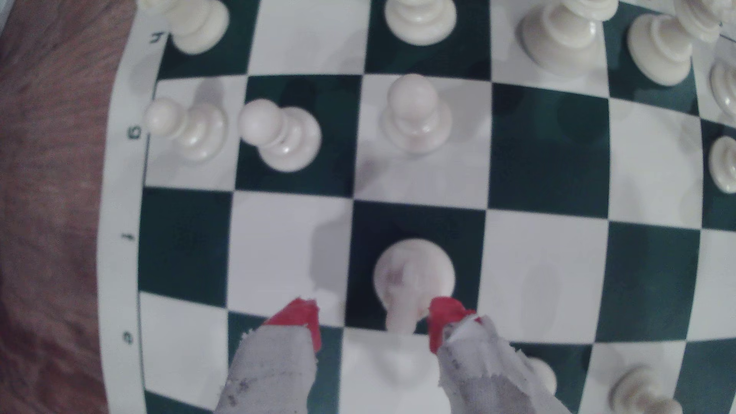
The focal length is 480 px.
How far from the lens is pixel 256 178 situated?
139mm

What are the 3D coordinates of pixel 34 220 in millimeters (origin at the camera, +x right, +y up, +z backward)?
(-159, -2, -153)

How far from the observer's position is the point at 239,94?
0.461 feet

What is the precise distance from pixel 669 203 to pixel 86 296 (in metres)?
0.211

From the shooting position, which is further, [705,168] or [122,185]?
[122,185]

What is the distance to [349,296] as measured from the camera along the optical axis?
0.134 meters

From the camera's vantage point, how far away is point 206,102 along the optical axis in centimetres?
14.2

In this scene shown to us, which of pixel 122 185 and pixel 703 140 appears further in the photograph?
pixel 122 185

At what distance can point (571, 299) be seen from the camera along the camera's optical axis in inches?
4.98

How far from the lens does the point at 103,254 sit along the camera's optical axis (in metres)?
0.146

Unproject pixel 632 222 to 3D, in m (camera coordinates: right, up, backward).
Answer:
(0.074, -0.002, -0.125)

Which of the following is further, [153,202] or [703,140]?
[153,202]

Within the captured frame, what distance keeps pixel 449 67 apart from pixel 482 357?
0.279ft

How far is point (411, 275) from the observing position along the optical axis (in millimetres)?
117

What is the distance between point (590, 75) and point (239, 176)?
0.113 metres

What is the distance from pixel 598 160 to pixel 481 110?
0.038m

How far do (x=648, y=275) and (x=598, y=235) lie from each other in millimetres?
22

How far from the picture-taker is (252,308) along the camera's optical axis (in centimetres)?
13.8

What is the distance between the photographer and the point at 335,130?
0.136m

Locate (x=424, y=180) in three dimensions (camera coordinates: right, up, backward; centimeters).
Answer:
(1.0, 1.0, -13.3)

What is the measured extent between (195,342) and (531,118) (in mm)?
127
